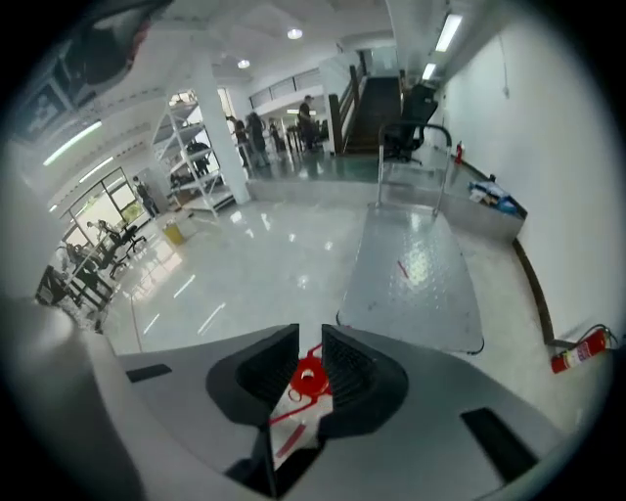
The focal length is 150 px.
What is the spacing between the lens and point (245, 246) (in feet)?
4.525

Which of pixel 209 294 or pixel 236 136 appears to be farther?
pixel 236 136

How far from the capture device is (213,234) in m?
1.718

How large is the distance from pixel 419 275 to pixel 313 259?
2.264ft

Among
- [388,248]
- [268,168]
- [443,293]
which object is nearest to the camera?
[443,293]

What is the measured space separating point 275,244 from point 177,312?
40.70 inches

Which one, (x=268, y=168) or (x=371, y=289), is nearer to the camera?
(x=371, y=289)

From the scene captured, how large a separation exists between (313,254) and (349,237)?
0.344 meters

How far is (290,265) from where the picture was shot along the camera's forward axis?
109.1 centimetres

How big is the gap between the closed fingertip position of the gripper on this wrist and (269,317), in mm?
814

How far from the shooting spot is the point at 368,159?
85.29 inches

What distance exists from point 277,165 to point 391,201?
102.39 inches

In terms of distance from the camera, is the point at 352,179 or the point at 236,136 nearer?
the point at 352,179

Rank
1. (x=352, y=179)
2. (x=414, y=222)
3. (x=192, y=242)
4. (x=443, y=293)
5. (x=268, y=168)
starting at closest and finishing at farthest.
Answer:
(x=443, y=293) → (x=414, y=222) → (x=352, y=179) → (x=192, y=242) → (x=268, y=168)

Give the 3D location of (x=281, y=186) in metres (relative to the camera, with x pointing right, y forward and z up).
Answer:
(-0.398, 1.876, 0.914)

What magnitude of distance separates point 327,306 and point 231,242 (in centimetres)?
124.2

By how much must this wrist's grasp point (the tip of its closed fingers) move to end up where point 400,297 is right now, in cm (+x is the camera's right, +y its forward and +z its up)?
(39.6, 46.6, -13.7)

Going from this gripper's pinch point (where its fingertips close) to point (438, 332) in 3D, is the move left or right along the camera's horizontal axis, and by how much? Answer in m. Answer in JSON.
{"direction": "right", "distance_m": 0.504}

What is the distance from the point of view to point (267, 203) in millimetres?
2079

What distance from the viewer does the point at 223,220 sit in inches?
76.85

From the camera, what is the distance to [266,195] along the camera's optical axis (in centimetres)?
211.1

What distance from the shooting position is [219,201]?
85.95 inches

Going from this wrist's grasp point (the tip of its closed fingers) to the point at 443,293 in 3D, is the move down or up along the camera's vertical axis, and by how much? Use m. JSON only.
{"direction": "down", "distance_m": 0.125}

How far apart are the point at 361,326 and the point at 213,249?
5.290 feet

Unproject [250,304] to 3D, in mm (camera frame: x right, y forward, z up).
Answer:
(-389, 899, -329)

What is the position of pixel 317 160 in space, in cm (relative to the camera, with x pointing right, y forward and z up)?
(12.7, 255.7, 178.1)

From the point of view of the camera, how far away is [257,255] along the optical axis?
1.241 metres
